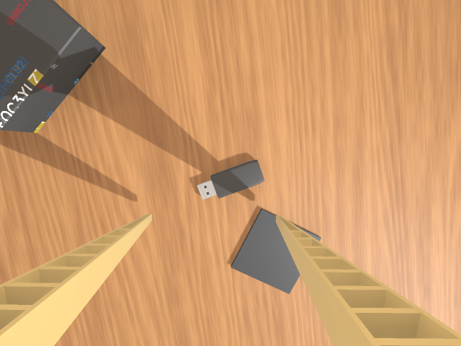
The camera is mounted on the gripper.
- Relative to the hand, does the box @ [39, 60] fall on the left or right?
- Left.
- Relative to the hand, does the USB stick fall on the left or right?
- Right.
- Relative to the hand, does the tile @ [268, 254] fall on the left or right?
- Right.
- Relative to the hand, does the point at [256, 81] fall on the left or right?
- Right.
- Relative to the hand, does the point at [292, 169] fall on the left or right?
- Right.
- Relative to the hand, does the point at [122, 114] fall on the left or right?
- Left.
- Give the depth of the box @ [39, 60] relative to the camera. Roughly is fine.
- 5 inches.
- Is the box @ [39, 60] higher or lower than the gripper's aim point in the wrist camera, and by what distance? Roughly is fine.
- Up 4 inches.
